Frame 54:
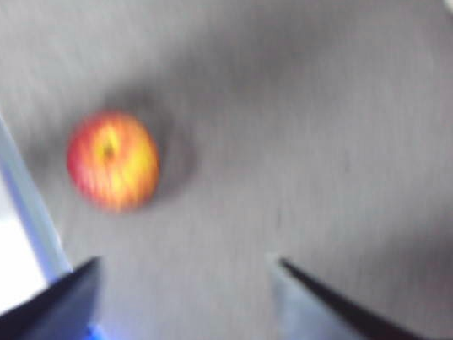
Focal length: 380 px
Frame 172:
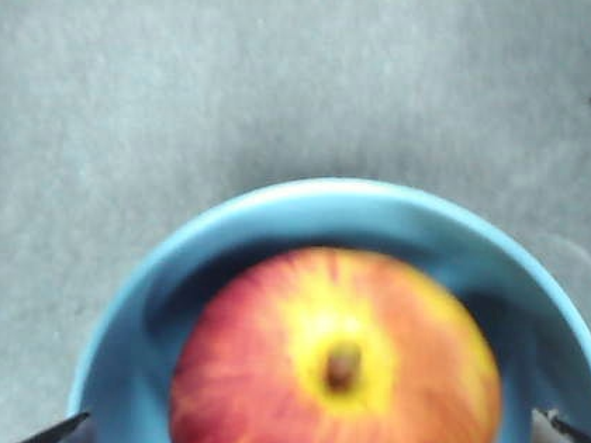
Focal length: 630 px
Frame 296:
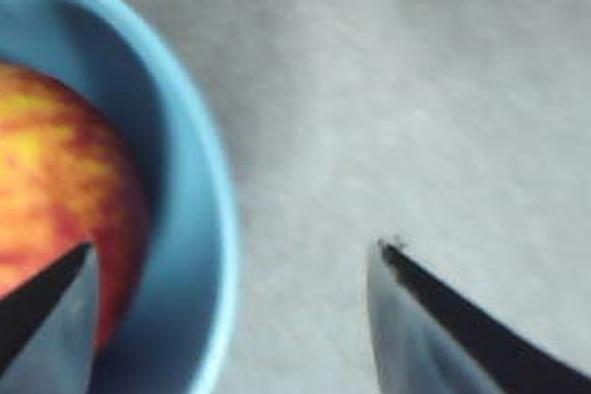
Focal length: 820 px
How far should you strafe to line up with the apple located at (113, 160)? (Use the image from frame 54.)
left: 6.0 cm

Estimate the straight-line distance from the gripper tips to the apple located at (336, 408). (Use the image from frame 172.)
0.7 cm

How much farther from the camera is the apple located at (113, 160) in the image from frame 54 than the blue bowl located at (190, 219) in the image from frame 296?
12.6 cm

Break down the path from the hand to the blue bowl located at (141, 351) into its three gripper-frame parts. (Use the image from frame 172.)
left: 4.5 cm, up: 0.4 cm and forward: 2.9 cm

